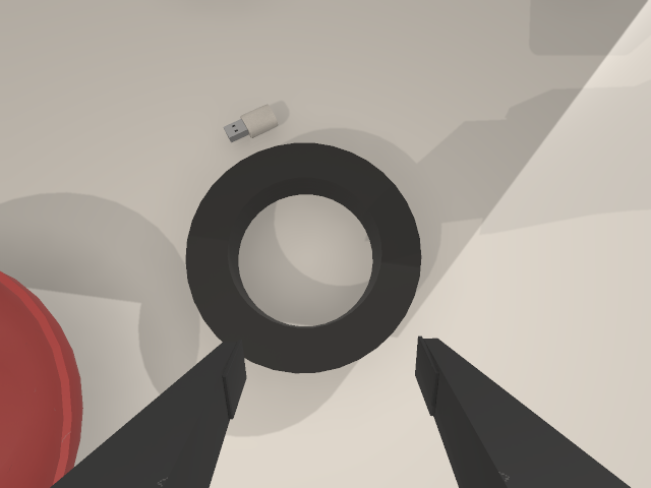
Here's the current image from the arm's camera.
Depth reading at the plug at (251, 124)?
That's 18.6 cm.

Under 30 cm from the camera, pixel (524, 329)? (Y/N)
Y

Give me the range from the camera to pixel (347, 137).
The depth is 19.8 cm.

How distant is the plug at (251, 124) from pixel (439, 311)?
It comes to 15.2 cm.

